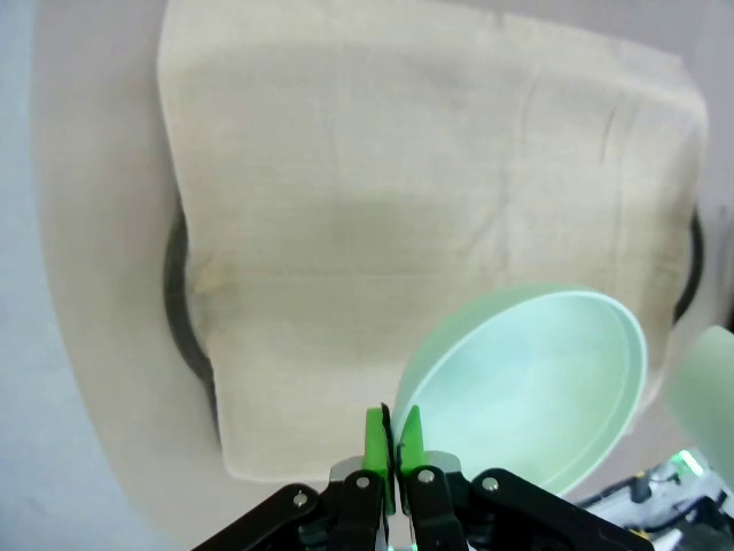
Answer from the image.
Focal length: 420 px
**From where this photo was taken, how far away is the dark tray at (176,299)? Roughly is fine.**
22 centimetres

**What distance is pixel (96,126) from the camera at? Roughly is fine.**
21 centimetres

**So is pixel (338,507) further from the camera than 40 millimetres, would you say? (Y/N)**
Y

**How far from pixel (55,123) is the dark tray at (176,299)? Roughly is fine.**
14 centimetres

